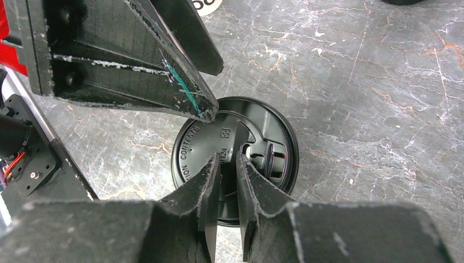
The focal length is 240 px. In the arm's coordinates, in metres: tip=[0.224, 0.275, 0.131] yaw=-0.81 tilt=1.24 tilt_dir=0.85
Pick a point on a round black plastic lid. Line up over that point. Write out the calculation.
Round black plastic lid: at (250, 130)
Spot straight below the gripper: (230, 160)
Error right in the image ~ 0.014 m
Error up in the image ~ 0.020 m
Image right, in the arm's axes = (cos(yaw), sin(yaw)) = (cos(-0.81), sin(-0.81)) = (0.689, -0.724)
Image up, in the arm's axes = (-sin(yaw), cos(yaw)) = (0.724, 0.689)
Move = error right * image right + error up * image up = 0.014 * (0.689, -0.724) + 0.020 * (0.724, 0.689) = (0.024, 0.004) m
New position = tip + move = (0.224, 0.275) + (0.024, 0.004) = (0.248, 0.279) m
Distance to move = sqrt(0.024**2 + 0.004**2) = 0.024 m
Lined up before moving (within 0.02 m)? 0.024 >= 0.02, so no
